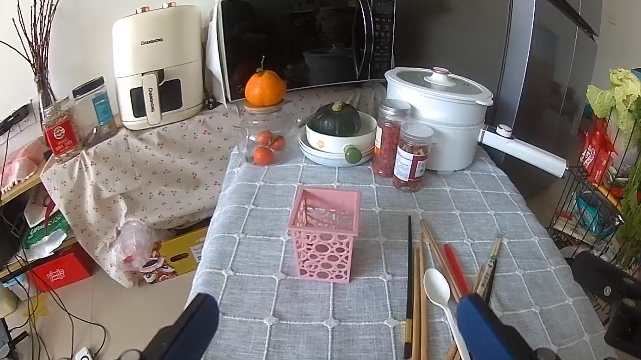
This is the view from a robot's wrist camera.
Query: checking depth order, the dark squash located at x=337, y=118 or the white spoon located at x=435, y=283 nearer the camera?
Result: white spoon
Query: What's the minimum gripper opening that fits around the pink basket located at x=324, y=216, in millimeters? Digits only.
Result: 71
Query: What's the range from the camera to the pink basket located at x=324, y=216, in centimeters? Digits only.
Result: 35.0
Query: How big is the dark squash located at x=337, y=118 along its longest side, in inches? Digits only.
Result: 4.1
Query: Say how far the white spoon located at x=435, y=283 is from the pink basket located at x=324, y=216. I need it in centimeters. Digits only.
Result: 17.1
